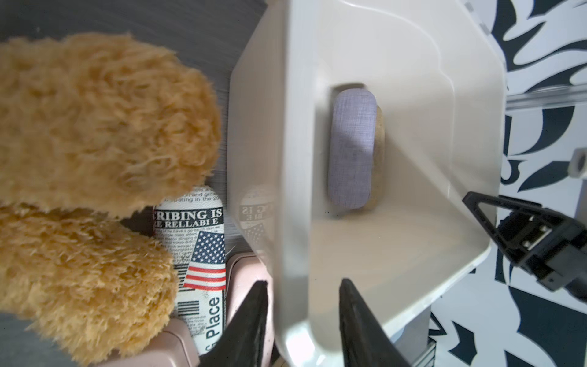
How far away from the fingertips is the tan plush toy at 111,115, in centimeters? Round it. -> 10 centimeters
Say whether I should move up or down, in my camera's view, to point at the lilac case at 355,103. -> up
Determine if the end effector, advanced 10 centimeters along its pointing direction, would still be short of the lilac case at 355,103. Reply YES or NO. -> YES
